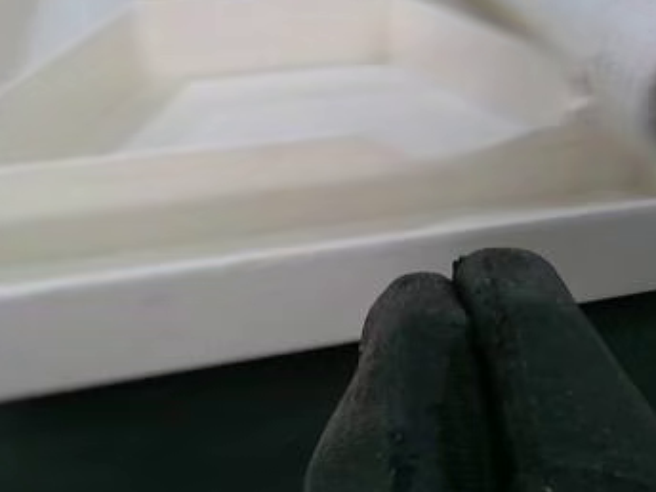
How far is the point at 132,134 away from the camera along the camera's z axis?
9.88 inches

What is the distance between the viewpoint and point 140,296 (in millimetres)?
161

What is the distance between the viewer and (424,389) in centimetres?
6.8

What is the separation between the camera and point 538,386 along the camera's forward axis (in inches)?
2.59

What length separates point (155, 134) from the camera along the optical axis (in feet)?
0.824

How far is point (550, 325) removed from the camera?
73 mm

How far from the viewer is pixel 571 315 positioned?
0.077 metres

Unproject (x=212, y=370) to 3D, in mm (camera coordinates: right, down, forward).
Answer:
(-26, 28, 181)

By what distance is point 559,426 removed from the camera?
6.2cm

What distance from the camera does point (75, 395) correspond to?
180 millimetres

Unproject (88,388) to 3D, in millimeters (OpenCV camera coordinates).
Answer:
(-53, 32, 180)

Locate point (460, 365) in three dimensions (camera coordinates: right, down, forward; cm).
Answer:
(1.2, 1.1, 7.1)
